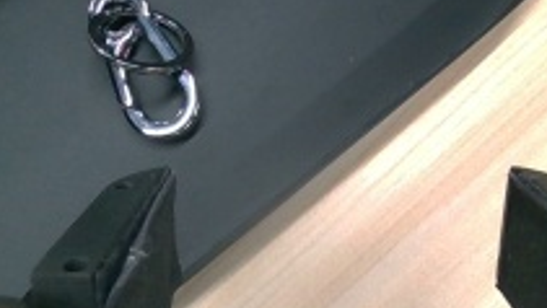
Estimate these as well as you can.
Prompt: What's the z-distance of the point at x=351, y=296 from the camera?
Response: Roughly 6.6 inches.

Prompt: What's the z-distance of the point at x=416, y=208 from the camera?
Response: Roughly 6.9 inches.

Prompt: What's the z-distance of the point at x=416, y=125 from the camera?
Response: Roughly 7.1 inches.

